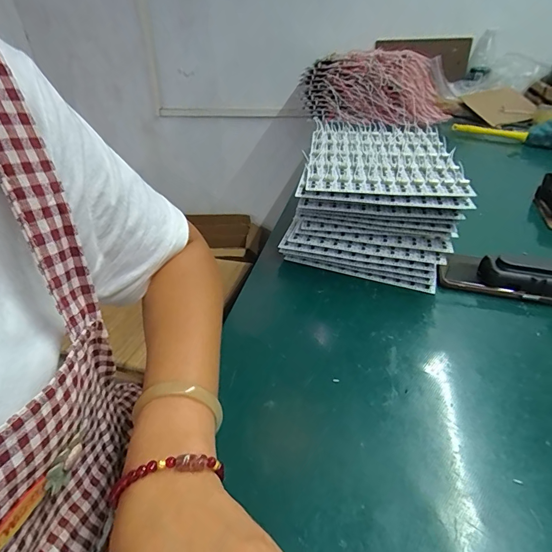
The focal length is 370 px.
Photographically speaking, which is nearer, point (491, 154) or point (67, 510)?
point (67, 510)

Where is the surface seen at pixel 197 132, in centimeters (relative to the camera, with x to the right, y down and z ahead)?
(-32.0, -58.5, 152.5)

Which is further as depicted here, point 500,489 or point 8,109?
point 500,489

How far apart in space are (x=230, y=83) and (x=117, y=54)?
405 millimetres

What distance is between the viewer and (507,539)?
24.6cm

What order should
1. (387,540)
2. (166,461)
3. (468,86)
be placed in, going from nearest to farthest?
(166,461), (387,540), (468,86)

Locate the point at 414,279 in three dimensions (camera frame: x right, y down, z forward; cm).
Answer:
(17.3, 0.4, 46.7)

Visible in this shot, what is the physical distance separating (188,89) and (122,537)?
61.67 inches

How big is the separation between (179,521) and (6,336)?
127 mm

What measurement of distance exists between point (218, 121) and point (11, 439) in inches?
59.41

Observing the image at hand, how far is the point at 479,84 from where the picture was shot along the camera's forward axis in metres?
1.156

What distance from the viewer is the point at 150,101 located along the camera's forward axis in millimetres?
1439

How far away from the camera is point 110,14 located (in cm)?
125.1

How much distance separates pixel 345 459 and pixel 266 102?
1.406 m

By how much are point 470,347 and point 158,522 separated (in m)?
0.330

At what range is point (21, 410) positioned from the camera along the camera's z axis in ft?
0.589

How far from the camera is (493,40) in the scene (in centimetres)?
108.7

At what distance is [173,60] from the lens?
1425mm

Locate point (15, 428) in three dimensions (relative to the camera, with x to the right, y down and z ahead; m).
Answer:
(-0.123, 0.072, 0.177)

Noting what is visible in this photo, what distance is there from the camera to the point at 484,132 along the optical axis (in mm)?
971

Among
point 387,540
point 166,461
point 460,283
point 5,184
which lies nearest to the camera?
point 5,184

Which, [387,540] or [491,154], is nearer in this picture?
[387,540]

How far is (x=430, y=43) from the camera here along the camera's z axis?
1057 millimetres
